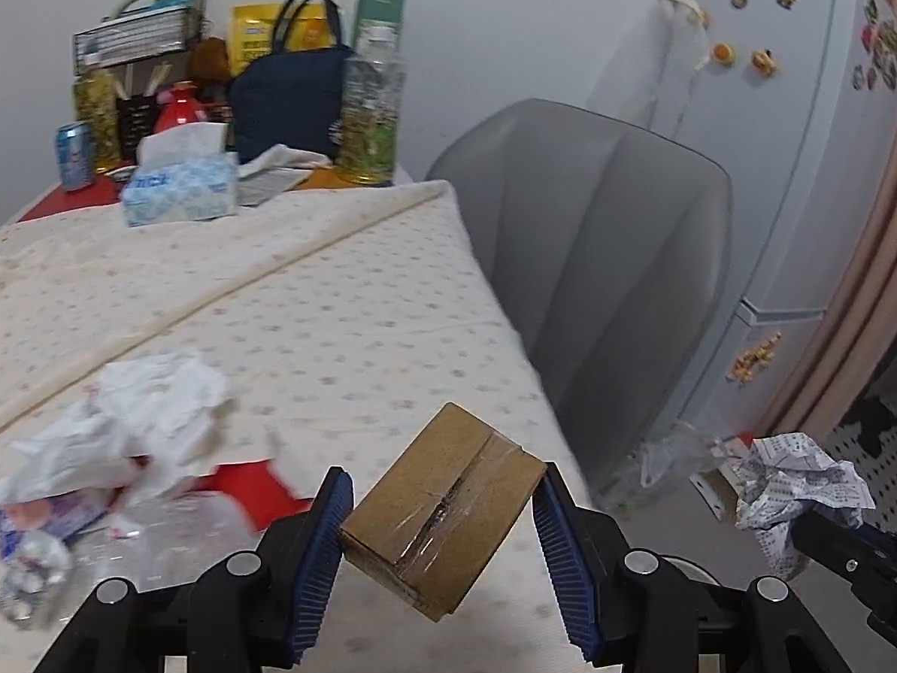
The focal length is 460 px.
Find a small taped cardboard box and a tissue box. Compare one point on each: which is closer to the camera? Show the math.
Small taped cardboard box: pixel (442, 508), depth ≈ 10.3 cm
Tissue box: pixel (182, 189), depth ≈ 43.0 cm
Comparison: 10.3 < 43.0
Answer: small taped cardboard box
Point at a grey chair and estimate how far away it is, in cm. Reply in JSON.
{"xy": [589, 238], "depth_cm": 64.0}
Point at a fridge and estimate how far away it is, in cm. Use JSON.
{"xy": [800, 127], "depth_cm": 64.2}
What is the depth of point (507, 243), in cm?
70.6
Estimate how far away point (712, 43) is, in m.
0.779
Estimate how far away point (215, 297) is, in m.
0.354
